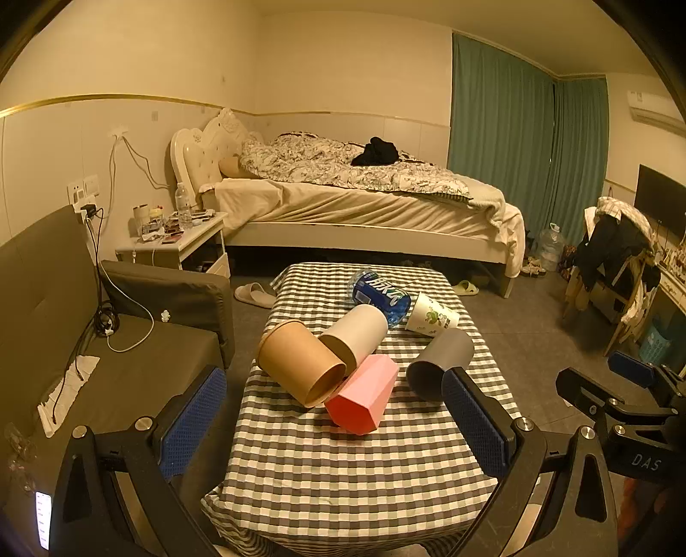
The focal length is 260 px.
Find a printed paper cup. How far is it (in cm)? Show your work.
Location: (431, 317)
Edge pixels: (426, 336), (440, 303)
Size in pixels = √((440 - 426)² + (336 - 303)²) = 36 px
Real size ≈ 6.0 cm
Depth = focal length · real size / size in pixels = 260 · 6.0 / 36 = 43.3 cm
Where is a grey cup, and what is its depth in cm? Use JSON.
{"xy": [442, 356], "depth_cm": 31.1}
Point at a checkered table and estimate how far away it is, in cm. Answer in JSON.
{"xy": [352, 463], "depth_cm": 25.2}
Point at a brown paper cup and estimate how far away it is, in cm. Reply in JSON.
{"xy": [300, 364], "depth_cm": 29.2}
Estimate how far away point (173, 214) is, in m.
1.175
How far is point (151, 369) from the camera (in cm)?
56.8
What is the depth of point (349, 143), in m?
1.861
